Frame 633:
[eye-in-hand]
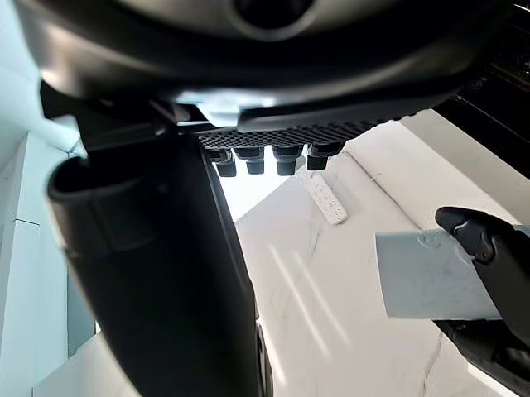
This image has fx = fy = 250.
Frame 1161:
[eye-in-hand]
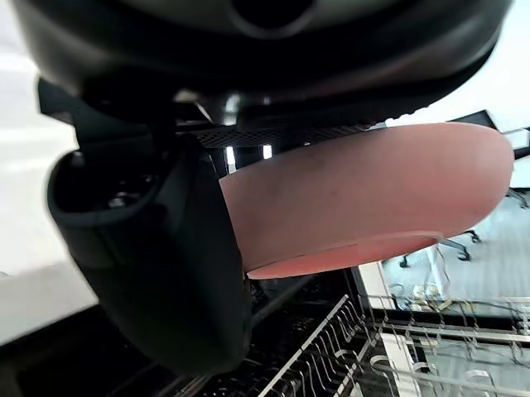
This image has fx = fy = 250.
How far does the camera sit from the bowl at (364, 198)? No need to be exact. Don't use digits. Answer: Eighty-four millimetres
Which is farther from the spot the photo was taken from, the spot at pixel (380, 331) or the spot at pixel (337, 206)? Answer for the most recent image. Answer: The spot at pixel (380, 331)
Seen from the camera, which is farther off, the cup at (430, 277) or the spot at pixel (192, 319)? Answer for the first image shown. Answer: The cup at (430, 277)
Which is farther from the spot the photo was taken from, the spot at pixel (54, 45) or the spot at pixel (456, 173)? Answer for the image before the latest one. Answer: The spot at pixel (456, 173)
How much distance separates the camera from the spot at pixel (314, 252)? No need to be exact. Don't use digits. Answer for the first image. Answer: Nine hundred seven millimetres
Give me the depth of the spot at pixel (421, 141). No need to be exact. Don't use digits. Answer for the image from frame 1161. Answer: Eighty-four millimetres
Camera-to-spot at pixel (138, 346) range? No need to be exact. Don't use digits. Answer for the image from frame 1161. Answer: Sixty-three millimetres
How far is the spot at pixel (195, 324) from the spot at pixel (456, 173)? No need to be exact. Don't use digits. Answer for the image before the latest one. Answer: Four hundred twenty-six millimetres
